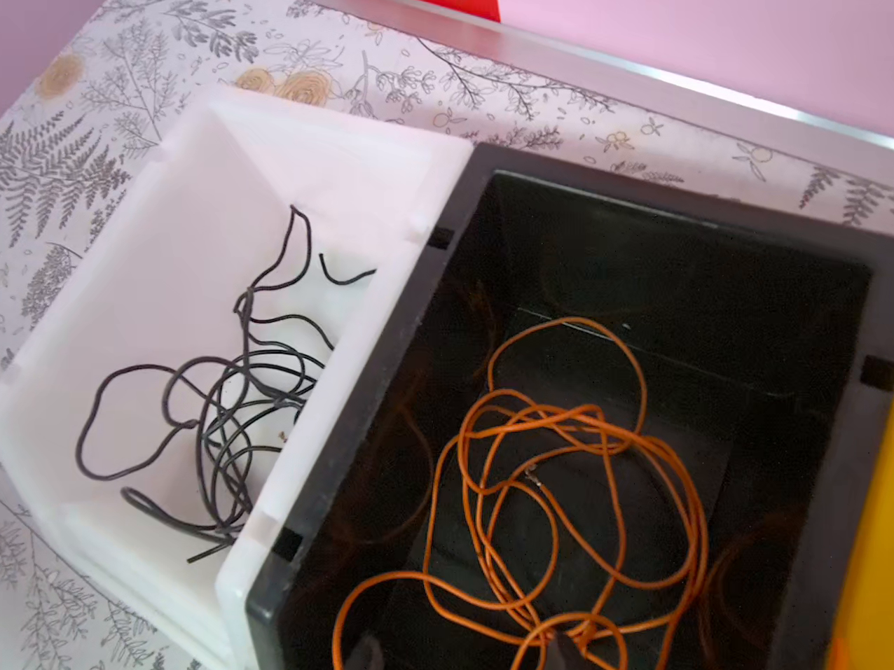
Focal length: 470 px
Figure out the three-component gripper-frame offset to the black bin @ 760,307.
Right 9 centimetres, up 5 centimetres and forward 7 centimetres.
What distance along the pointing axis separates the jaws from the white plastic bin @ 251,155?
16 centimetres.
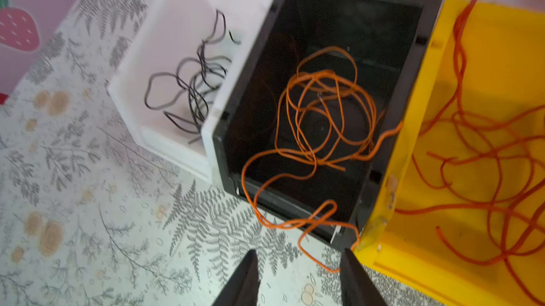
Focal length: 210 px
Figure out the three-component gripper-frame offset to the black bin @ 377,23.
Right 7 centimetres, up 9 centimetres and forward 13 centimetres.
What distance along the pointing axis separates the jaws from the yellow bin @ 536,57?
8 centimetres.
